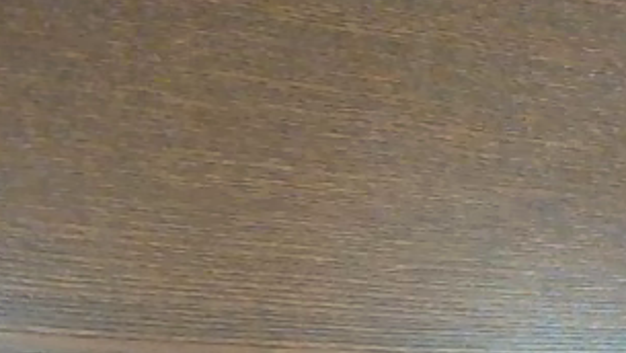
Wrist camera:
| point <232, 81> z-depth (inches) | 9.3 |
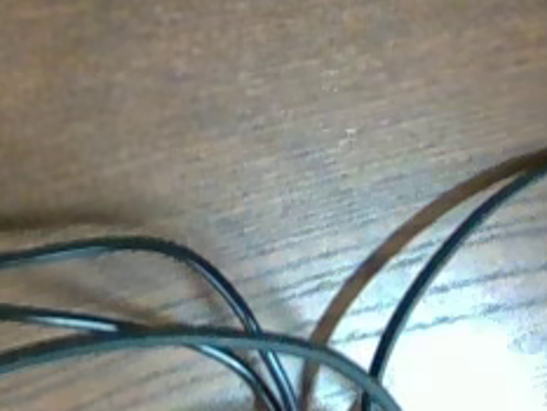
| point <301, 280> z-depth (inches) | 7.9 |
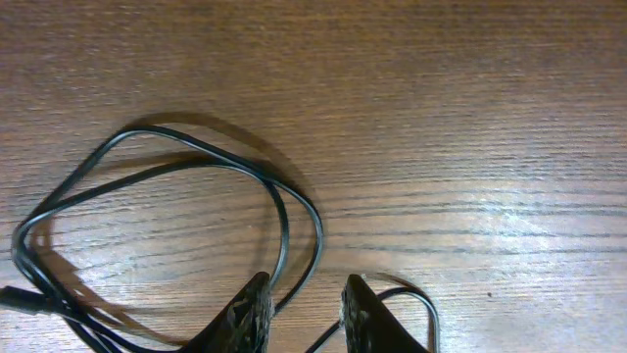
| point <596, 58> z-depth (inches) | 4.9 |
